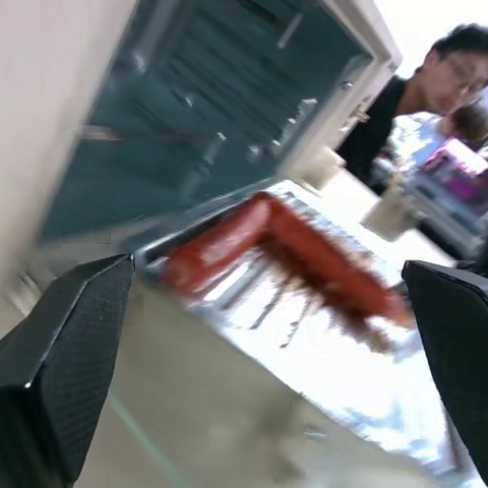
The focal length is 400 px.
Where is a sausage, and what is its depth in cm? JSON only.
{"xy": [205, 256], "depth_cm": 19.8}
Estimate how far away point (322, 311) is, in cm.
24.1
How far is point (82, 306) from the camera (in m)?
0.072
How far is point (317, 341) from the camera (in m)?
0.221
